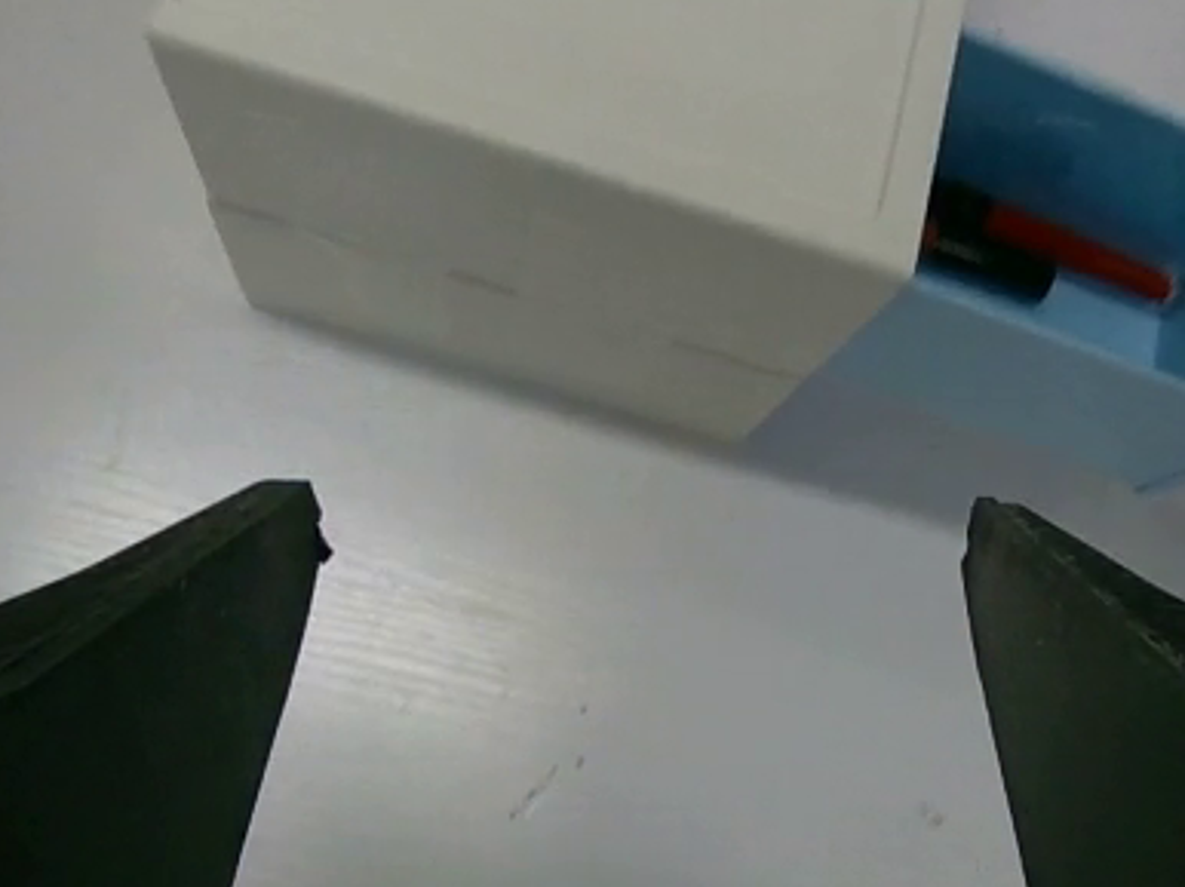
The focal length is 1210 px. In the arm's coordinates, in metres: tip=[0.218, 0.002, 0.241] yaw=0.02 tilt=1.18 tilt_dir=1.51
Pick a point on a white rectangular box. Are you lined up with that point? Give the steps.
White rectangular box: at (554, 32)
Going straight down, the gripper lands at: (511, 654)
Gap right in the picture: about -0.007 m, after correcting for the viewing angle (in raw pixels, the point is right of the landing spot)
Gap up in the picture: about 0.119 m
Picture right, in the arm's axes = (cos(yaw), sin(yaw)) = (cos(0.02), sin(0.02)) = (1.000, 0.020)
Picture up, in the arm's axes = (-sin(yaw), cos(yaw)) = (-0.020, 1.000)
Move = gap right * picture right + gap up * picture up = -0.007 * (1.000, 0.020) + 0.119 * (-0.020, 1.000) = (-0.009, 0.119) m
New position = tip + move = (0.218, 0.002) + (-0.009, 0.119) = (0.209, 0.121) m
Distance to move = sqrt((-0.009)^2 + 0.119^2) = 0.119 m
Lined up (within 0.02 m)? 0.119 >= 0.02, so no
